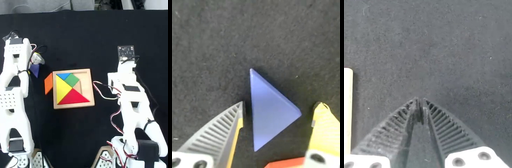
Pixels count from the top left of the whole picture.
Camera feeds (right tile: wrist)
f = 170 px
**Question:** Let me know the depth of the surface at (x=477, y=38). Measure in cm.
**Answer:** Around 17.8 centimeters.

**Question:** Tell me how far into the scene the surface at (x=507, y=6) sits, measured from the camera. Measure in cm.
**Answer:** Around 18.6 centimeters.

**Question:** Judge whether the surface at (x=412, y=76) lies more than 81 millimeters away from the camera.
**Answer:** Yes.

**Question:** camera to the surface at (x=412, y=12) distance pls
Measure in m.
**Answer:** Around 0.184 meters.

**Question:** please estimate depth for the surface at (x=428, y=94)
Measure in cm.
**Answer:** Around 16.6 centimeters.

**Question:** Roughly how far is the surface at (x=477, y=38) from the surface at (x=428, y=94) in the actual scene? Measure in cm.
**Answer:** Around 8.0 centimeters.

